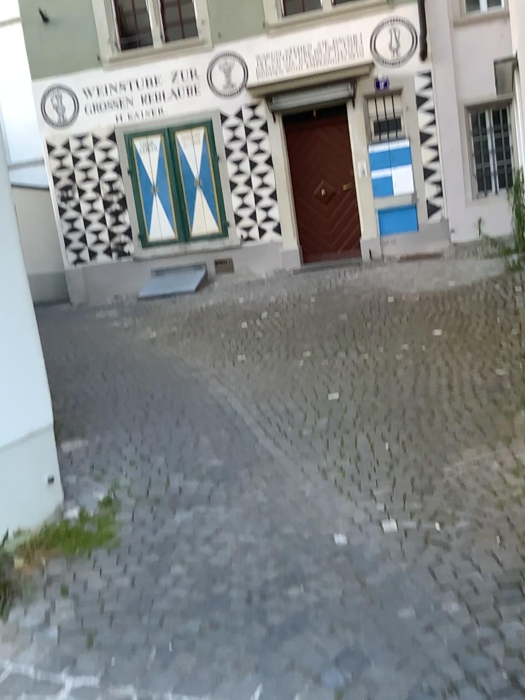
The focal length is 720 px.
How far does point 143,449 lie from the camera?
12.6 ft

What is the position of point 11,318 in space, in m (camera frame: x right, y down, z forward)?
(-1.01, -0.13, 2.89)

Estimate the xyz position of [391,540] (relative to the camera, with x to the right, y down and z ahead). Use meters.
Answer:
(0.47, 0.68, 2.60)

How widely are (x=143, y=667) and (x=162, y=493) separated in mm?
1302

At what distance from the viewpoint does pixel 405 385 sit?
180 inches

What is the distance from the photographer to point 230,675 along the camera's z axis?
6.43 ft

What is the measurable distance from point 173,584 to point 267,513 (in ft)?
2.06

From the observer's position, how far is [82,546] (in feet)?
9.02

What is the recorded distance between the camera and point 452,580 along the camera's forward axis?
2.31 meters

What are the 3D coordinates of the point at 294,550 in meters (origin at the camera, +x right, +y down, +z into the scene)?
(0.12, 0.73, 2.64)

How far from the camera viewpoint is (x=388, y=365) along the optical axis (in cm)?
489

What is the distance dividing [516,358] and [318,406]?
4.06ft

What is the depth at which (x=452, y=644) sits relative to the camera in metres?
2.04

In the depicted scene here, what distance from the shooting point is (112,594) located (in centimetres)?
240

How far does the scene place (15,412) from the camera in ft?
9.36

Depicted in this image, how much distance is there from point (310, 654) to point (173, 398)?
2715 millimetres
